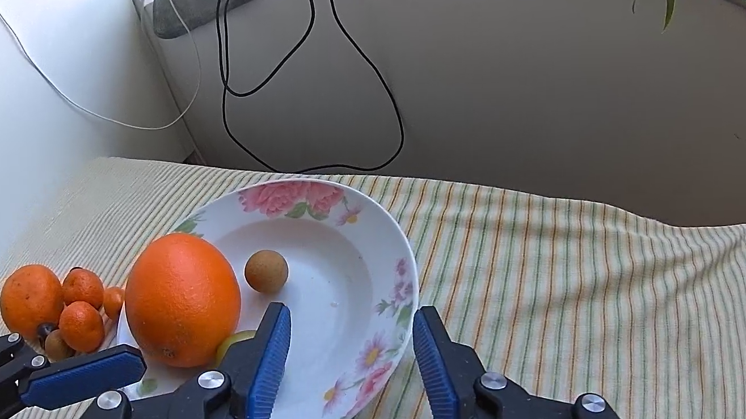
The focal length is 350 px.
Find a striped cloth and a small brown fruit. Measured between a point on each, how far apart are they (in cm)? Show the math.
Striped cloth: pixel (574, 298), depth ≈ 16.2 cm
Small brown fruit: pixel (265, 267), depth ≈ 19.4 cm
Offset across the image ≈ 17.4 cm
Depth offset = 19.4 − 16.2 = 3.2 cm
Straight-line distance = √(offset across the image² + depth offset²) = √(17.4² + 3.2²) = 17.7 cm
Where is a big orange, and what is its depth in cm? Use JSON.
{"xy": [183, 301], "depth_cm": 14.4}
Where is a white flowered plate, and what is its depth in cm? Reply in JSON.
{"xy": [350, 291], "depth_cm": 19.1}
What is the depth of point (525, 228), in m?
0.202
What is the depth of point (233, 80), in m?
0.486
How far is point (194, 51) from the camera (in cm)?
46.9
